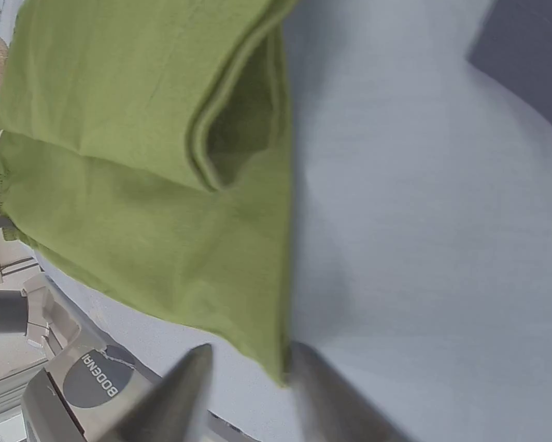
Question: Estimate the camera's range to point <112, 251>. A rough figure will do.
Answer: 12 cm

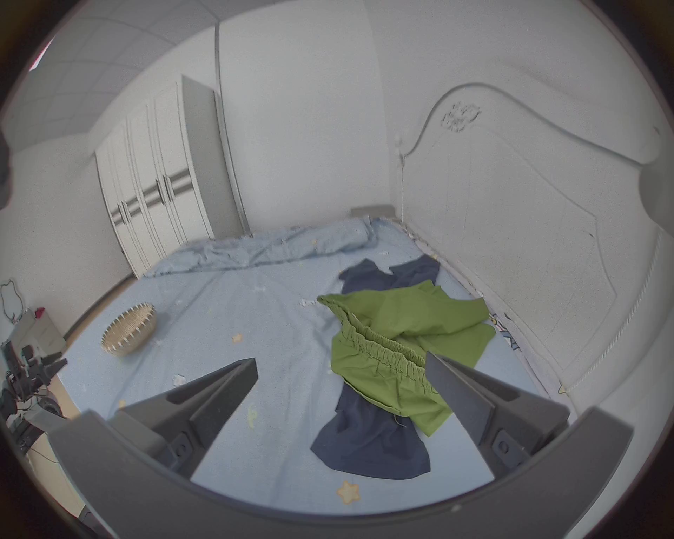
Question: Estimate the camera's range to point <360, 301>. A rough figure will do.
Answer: 48 cm

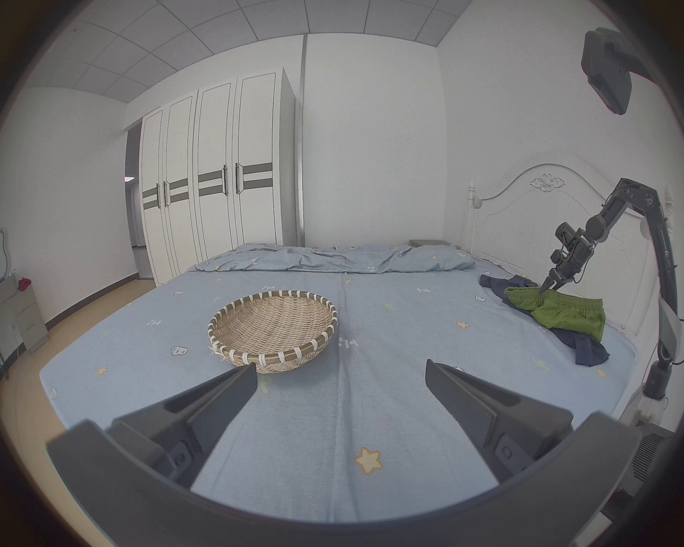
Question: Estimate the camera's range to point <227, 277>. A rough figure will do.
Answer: 81 cm

